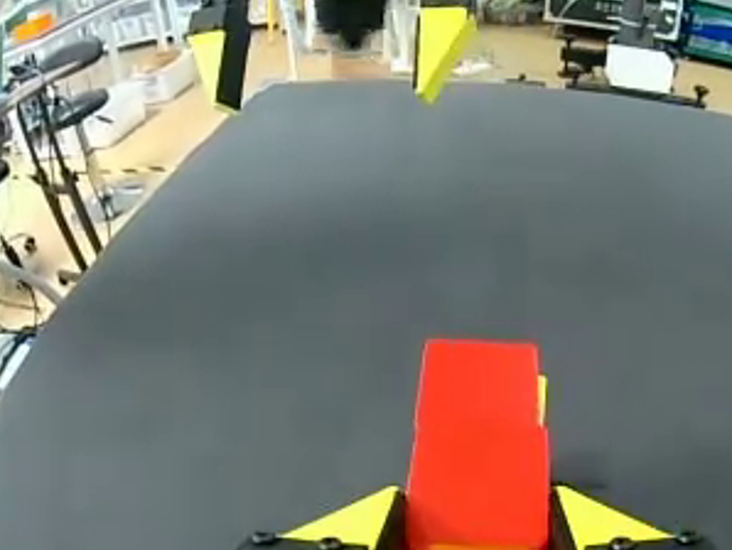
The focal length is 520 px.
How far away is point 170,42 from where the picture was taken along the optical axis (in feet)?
13.219

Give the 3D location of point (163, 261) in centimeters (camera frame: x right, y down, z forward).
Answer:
(-16.1, -1.2, 38.9)

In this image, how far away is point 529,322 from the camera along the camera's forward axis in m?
0.295

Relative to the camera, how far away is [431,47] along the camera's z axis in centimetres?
18.2

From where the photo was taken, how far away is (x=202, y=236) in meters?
0.406

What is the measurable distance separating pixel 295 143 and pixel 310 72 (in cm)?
267.8

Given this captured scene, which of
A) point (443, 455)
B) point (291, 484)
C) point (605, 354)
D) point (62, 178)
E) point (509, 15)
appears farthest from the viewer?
point (509, 15)

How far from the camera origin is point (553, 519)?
86mm

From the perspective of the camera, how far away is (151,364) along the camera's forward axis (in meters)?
0.309

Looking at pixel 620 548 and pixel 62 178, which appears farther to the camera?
pixel 62 178

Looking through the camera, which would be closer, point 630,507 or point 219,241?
point 630,507

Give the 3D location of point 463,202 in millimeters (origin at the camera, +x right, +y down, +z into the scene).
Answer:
(74, -57, 397)

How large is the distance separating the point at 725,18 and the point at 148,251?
156.35 inches

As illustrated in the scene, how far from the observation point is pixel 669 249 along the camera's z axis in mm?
329

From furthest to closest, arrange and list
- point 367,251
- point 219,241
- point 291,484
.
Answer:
1. point 219,241
2. point 367,251
3. point 291,484

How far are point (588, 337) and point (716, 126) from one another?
0.391 meters

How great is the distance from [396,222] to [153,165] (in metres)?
2.252

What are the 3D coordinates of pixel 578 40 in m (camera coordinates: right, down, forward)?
(1.344, -1.624, 3.047)

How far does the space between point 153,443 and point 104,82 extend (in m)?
3.450

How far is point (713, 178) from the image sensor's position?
1.304 feet

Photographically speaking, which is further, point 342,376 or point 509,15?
point 509,15

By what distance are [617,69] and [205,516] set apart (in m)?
2.403

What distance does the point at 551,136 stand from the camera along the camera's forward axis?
47.0 cm
